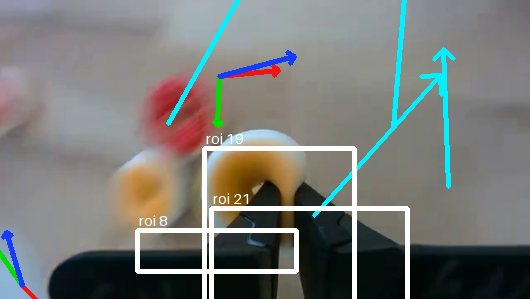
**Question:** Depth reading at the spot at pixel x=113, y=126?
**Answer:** about 199mm

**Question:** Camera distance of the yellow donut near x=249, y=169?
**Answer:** about 101mm

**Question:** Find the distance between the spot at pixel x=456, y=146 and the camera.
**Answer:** about 130mm

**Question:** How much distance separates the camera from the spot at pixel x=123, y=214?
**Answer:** about 199mm

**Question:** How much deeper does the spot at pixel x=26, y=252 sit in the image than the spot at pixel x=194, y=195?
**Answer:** about 57mm

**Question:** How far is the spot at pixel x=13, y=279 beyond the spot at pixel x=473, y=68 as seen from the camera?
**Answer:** about 115mm

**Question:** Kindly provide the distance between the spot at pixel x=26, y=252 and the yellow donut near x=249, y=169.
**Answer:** about 258mm

